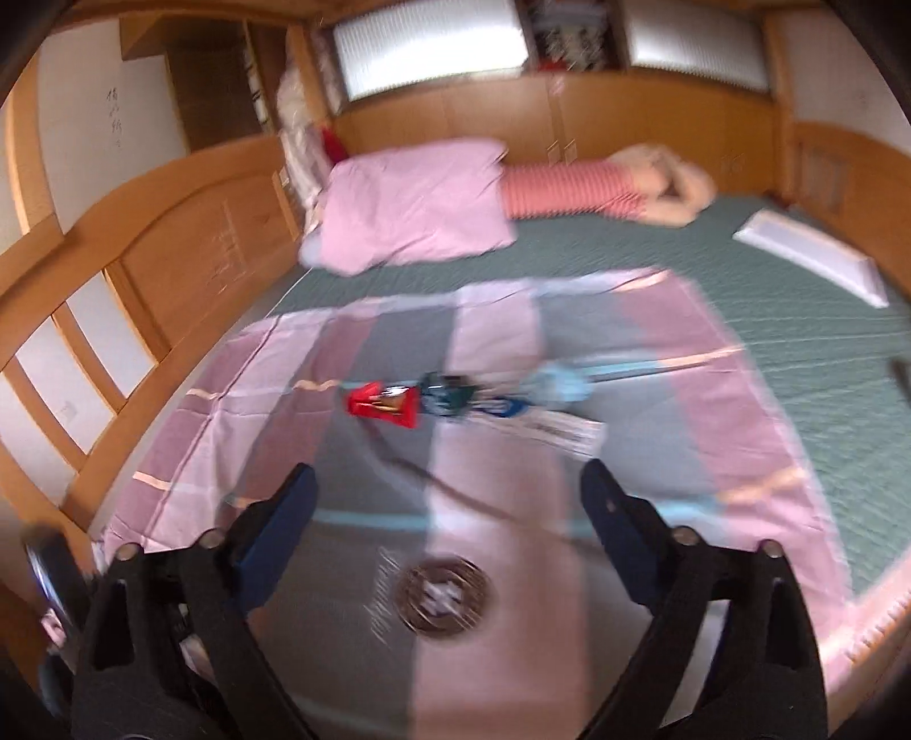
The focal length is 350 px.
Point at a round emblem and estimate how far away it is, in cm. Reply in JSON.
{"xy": [441, 597], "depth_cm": 24.5}
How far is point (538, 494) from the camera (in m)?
0.30
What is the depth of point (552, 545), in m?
0.26
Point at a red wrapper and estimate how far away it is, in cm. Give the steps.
Position in the image: (371, 402)
Edges: (347, 398), (418, 408)
Size in pixels = √((418 - 347)² + (408 - 398)²) = 72 px
Real size ≈ 8.8 cm
Distance = focal length · real size / size in pixels = 350 · 8.8 / 72 = 42.8 cm
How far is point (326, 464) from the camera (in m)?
0.38
